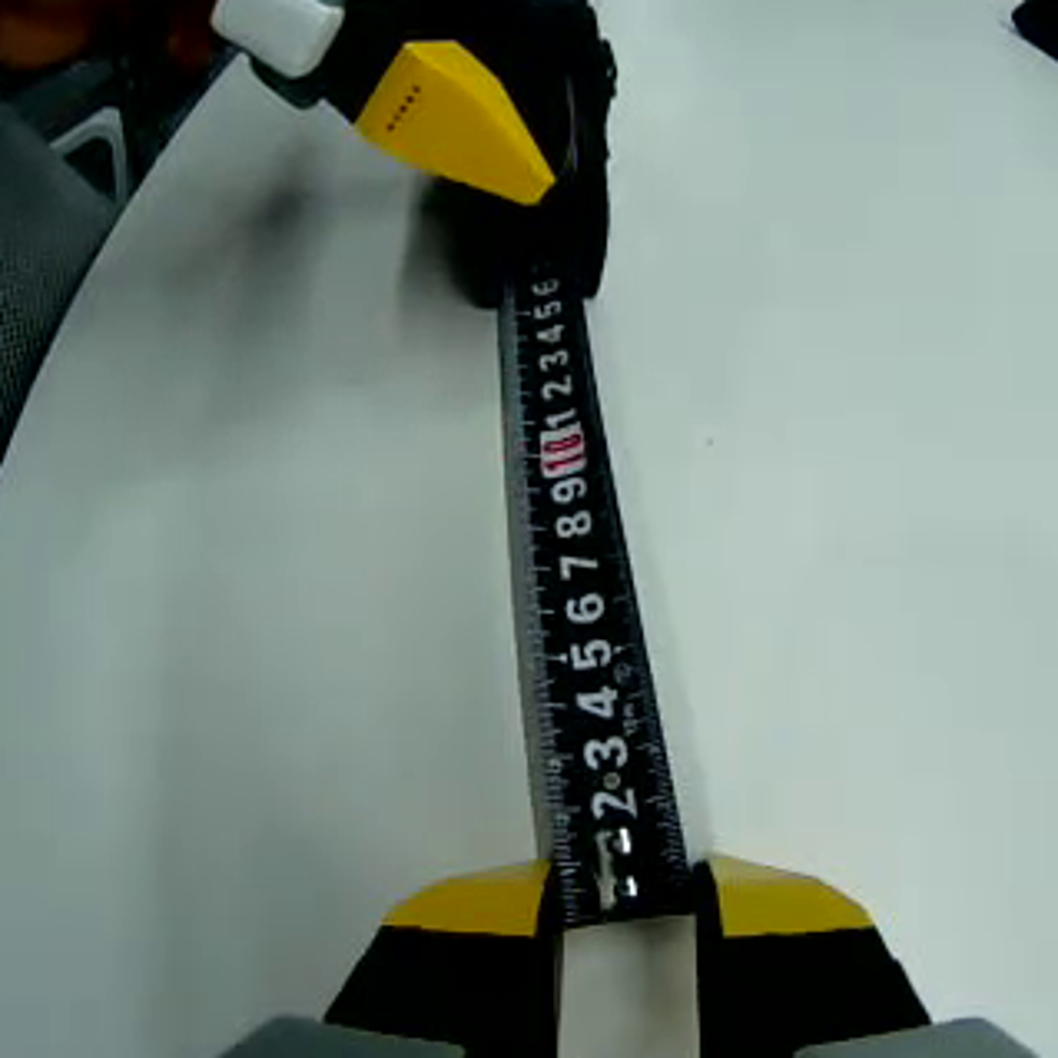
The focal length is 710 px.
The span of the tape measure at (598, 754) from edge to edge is 0.9 in.
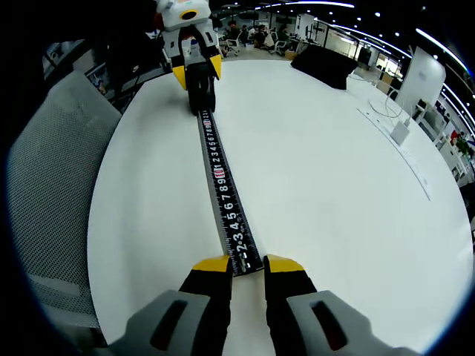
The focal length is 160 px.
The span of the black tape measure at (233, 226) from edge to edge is 1.0 in.
